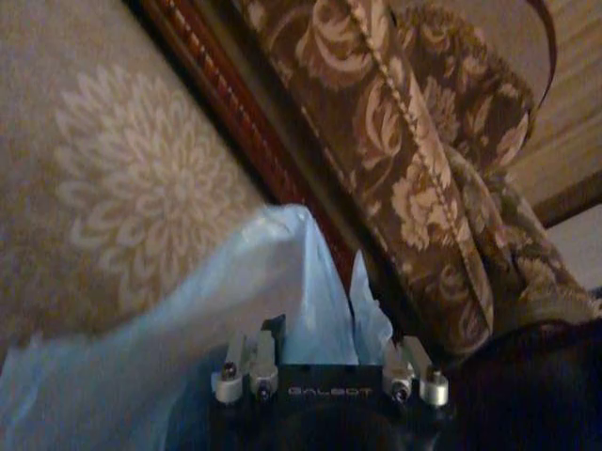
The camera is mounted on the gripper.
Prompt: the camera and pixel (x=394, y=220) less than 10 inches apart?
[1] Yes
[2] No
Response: 2

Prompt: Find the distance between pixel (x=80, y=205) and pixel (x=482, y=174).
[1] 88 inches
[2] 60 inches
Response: 2

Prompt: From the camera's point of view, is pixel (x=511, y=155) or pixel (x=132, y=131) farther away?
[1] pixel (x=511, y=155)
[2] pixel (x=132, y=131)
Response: 1

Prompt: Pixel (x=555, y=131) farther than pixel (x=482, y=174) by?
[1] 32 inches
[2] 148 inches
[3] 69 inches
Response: 1

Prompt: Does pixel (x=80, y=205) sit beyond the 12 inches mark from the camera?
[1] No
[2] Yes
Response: 2

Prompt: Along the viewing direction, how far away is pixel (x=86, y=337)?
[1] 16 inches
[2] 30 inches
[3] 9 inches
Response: 1

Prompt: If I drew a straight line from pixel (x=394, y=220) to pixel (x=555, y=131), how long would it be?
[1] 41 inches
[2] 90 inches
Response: 2

